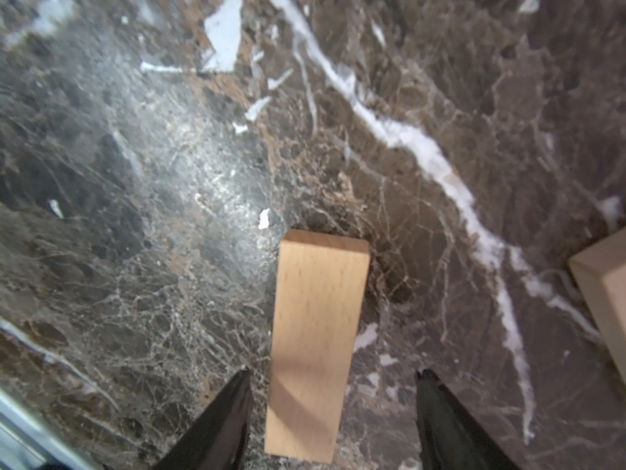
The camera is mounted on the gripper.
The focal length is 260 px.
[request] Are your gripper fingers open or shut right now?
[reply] Open
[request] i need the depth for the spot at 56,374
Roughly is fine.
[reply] approximately 134 millimeters
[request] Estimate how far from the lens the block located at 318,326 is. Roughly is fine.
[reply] approximately 91 millimeters
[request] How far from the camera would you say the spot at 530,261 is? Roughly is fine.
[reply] approximately 90 millimeters
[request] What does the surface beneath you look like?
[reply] Dark brown marble-look with white veins
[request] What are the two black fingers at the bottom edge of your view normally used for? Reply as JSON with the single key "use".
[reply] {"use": "gripping and holding objects"}
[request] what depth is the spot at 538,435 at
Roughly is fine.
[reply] approximately 110 millimeters
